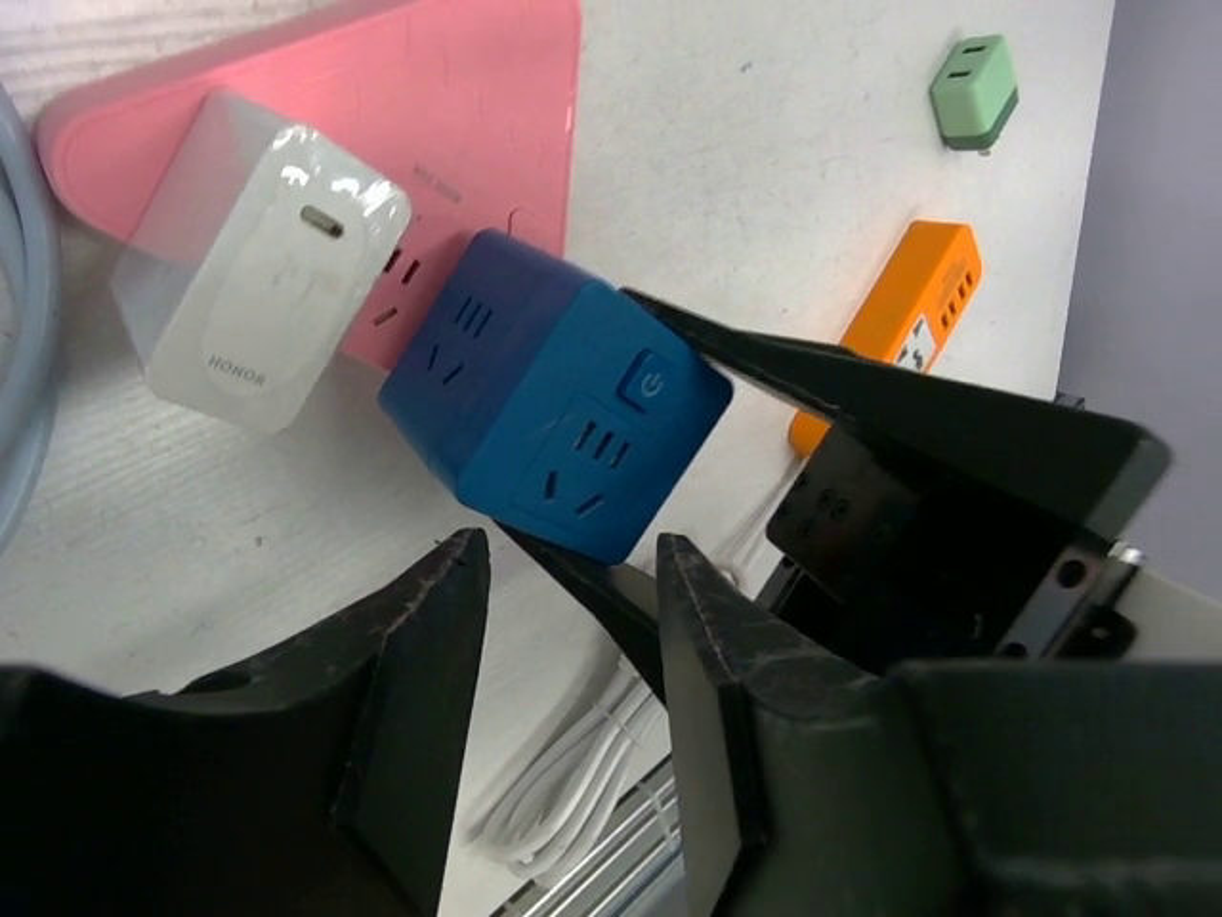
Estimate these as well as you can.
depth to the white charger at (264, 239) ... 13.4 centimeters.
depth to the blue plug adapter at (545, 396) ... 16.9 centimeters.
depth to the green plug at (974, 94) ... 39.7 centimeters.
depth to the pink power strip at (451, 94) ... 19.1 centimeters.
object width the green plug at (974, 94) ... 4.8 centimeters.
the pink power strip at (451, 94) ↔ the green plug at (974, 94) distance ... 33.2 centimeters.
